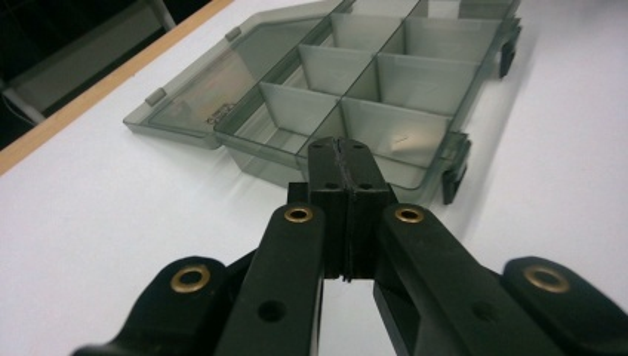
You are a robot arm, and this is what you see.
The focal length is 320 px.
Compute the norm of the vector from the point at [92, 249] to the point at [111, 152]. Use mm. No need to be exact. Format: JSON
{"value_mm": 104}
Quick one: depth of the point at [184, 95]? Use mm. No need to be exact. Format: JSON
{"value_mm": 309}
What is the true 3D distance from the point at [184, 95] to the point at [517, 141]? Use mm. No need to be exact. Format: JSON
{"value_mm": 279}
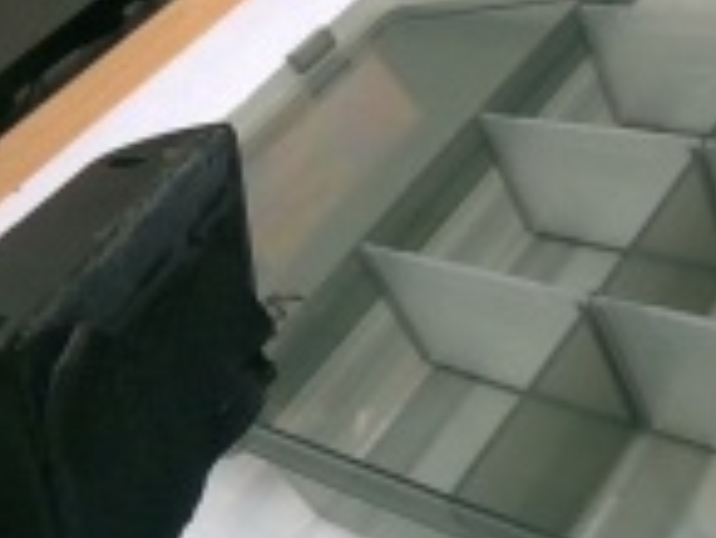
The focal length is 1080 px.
Compute the norm of the vector from the point at [614, 530] to the point at [644, 199]. Use mm. No need to be exact. Format: JSON
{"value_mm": 81}
Quick one: depth of the point at [313, 115]? Use mm. No need to be exact. Format: JSON
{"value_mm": 390}
What is the true 3D distance from the point at [313, 115] to the point at [708, 51]? Use mm. No need to be exact. Format: JSON
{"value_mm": 161}
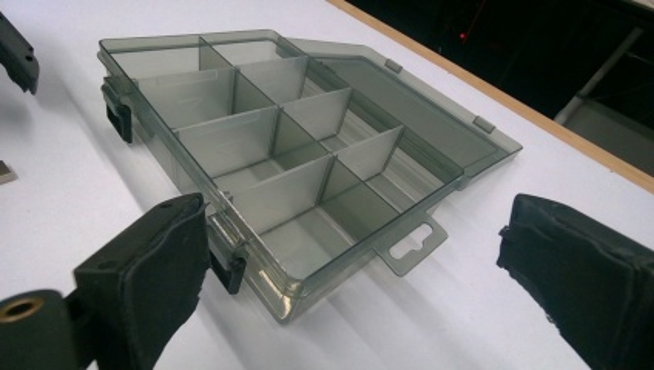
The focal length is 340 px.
Compute the norm of the vector from the point at [426, 80] to the point at [412, 79]. Use mm. No need to be exact. Format: JSON
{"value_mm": 33}
Quick one: depth of the point at [249, 205]? Use mm. No need to be exact. Format: JSON
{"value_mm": 155}
What is the true 3D distance from the point at [446, 97] to the point at [398, 261]? Use mm. No need to be exact. Format: JSON
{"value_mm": 246}
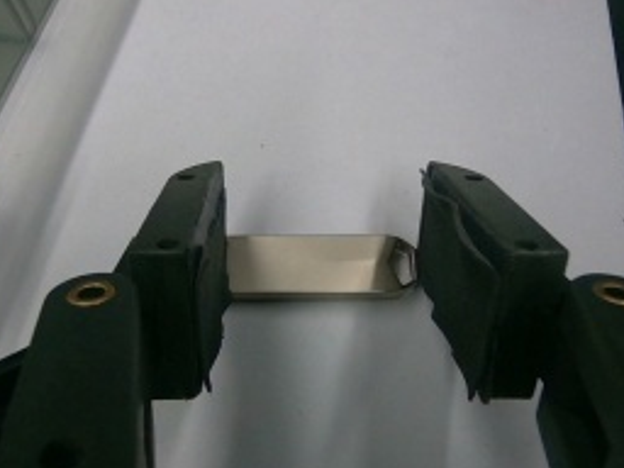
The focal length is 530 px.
Compute the norm of the vector from the point at [327, 308] to the point at [340, 62]. Use mm. No need to be exact. Format: JSON
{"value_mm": 68}
Quick one: depth of the point at [388, 181]? Use mm. No need to be exact. Format: JSON
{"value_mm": 119}
What is the true 3D distance from the point at [71, 159] to the point at [388, 181]? Use mm. No need to be exact. Format: JSON
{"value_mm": 72}
